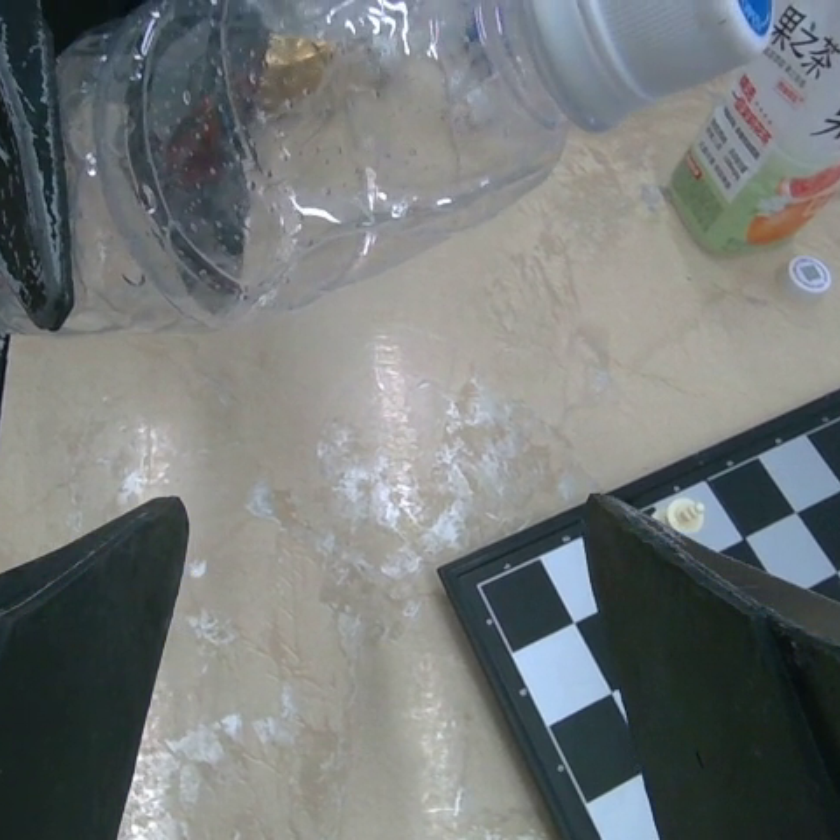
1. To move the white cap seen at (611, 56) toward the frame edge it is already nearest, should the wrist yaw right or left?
left
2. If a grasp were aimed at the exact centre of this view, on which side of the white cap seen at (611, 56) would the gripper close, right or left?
left
